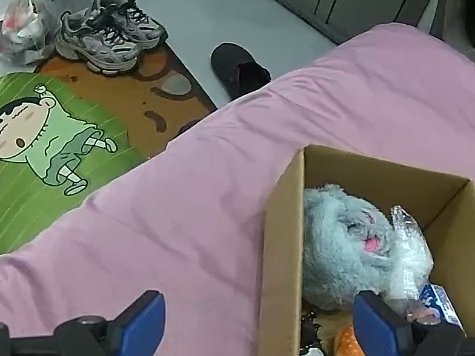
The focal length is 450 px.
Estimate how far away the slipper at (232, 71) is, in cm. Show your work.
True span ≈ 10.3 cm
Edge pixels: (219, 80), (253, 58)
Span in pixels = √((253 − 219)² + (80 − 58)²) = 40 px
Distance = focal length × true span / span in pixels = 450 × 10.3 / 40 = 115.9 cm
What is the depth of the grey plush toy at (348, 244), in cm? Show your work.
True span ≈ 8.4 cm
Edge pixels: (347, 308), (349, 196)
Span in pixels = √((349 − 347)² + (308 − 196)²) = 112 px
Distance = focal length × true span / span in pixels = 450 × 8.4 / 112 = 33.8 cm
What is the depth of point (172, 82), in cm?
108.8
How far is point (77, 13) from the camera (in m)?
1.014
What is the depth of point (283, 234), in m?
0.312
